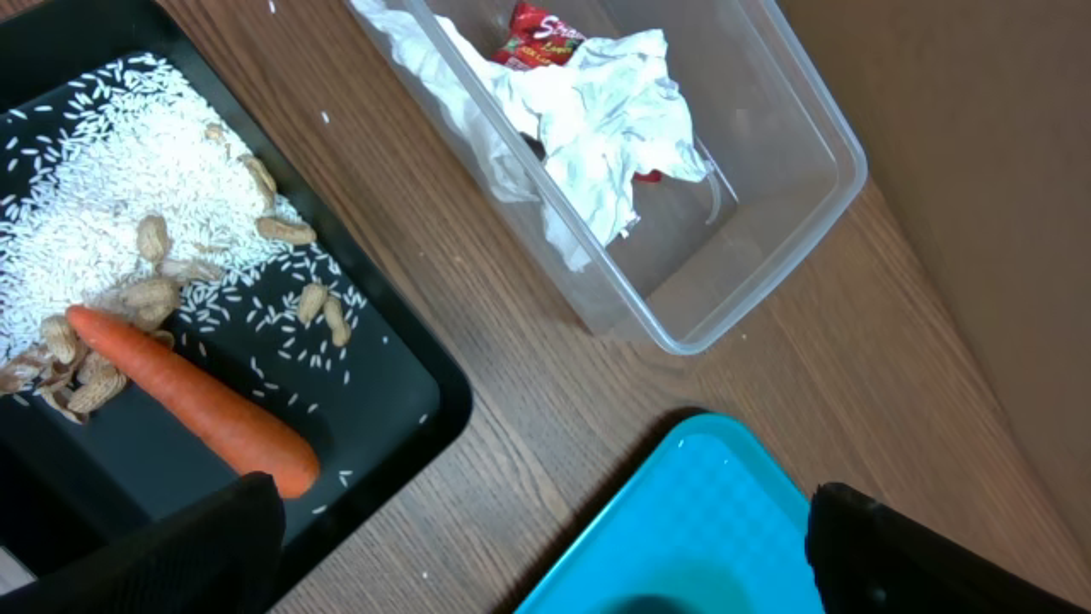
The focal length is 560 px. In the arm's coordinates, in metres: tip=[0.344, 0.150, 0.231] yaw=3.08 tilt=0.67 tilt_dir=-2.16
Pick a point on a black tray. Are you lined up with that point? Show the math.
Black tray: at (96, 478)
Going straight down, the gripper lands at: (389, 410)
Gap right in the image ≈ -0.135 m
Gap up in the image ≈ -0.030 m
Image right, in the arm's axes = (cos(yaw), sin(yaw)) = (cos(3.08), sin(3.08)) = (-0.998, 0.062)
Image up, in the arm's axes = (-sin(yaw), cos(yaw)) = (-0.062, -0.998)
Move = gap right × image right + gap up × image up = -0.135 × (-0.998, 0.062) + (-0.030) × (-0.062, -0.998) = (0.137, 0.022) m
Goal = tip + move = (0.344, 0.150) + (0.137, 0.022) = (0.481, 0.172) m
Length of the move = √(0.137² + 0.022²) = 0.139 m
Lined up (within 0.02 m)? 0.139 ≥ 0.02, so no
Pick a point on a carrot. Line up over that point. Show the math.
Carrot: at (251, 440)
Going straight down, the gripper lands at: (389, 410)
Gap right in the image ≈ -0.067 m
Gap up in the image ≈ -0.011 m
Image right, in the arm's axes = (cos(yaw), sin(yaw)) = (cos(3.08), sin(3.08)) = (-0.998, 0.062)
Image up, in the arm's axes = (-sin(yaw), cos(yaw)) = (-0.062, -0.998)
Move = gap right × image right + gap up × image up = -0.067 × (-0.998, 0.062) + (-0.011) × (-0.062, -0.998) = (0.068, 0.007) m
Goal = tip + move = (0.344, 0.150) + (0.068, 0.007) = (0.412, 0.157) m
Length of the move = √(0.068² + 0.007²) = 0.068 m
Lined up already (within 0.02 m)? 0.068 ≥ 0.02, so no
